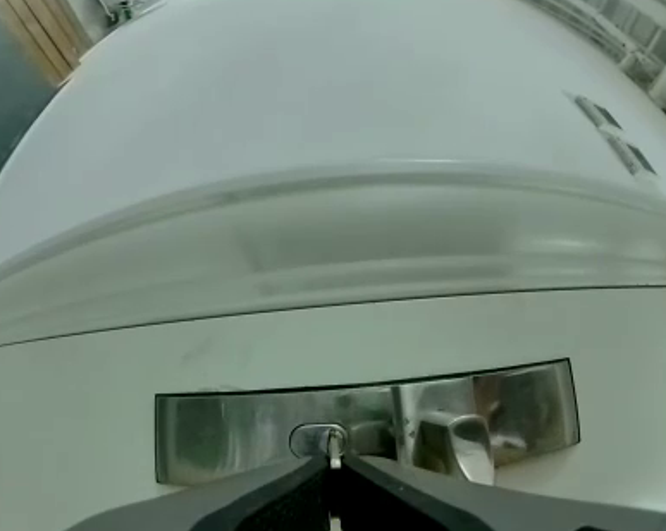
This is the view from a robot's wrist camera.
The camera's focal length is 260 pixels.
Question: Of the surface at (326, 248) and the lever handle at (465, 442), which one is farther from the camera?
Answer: The surface at (326, 248).

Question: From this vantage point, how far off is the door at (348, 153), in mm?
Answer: About 233 mm.

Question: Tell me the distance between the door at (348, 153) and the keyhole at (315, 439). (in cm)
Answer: About 22.9 cm.

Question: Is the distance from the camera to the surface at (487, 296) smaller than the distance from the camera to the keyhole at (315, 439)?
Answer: No.

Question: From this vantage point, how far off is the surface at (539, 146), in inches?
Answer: About 10.2 in.

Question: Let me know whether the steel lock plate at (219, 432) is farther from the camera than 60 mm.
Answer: Yes.

